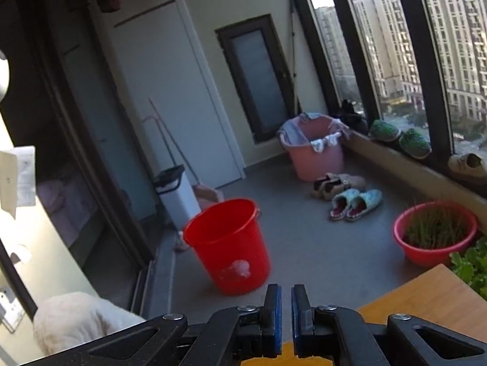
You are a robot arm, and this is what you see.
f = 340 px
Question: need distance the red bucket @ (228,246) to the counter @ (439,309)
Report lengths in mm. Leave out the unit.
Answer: 952

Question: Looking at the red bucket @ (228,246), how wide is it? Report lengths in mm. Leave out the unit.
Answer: 288

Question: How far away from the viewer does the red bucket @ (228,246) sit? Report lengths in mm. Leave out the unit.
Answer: 1289

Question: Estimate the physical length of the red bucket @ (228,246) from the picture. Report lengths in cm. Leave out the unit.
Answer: 41.5

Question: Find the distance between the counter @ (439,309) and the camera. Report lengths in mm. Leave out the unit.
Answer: 445

